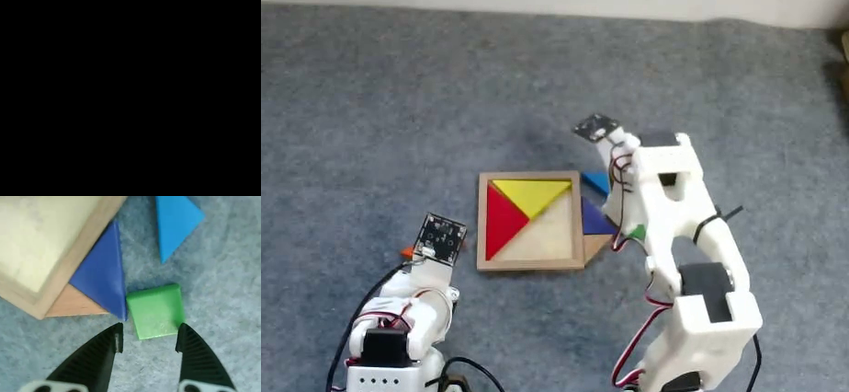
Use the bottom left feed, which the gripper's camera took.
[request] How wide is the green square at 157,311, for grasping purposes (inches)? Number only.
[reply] 1.3
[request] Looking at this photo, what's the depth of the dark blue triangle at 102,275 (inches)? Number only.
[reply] 4.4
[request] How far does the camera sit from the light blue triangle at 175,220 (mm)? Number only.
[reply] 97
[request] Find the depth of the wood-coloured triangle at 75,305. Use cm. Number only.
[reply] 12.3
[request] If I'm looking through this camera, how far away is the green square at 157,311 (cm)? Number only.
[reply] 12.1
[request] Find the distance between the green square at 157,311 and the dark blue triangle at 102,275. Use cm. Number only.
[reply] 4.2
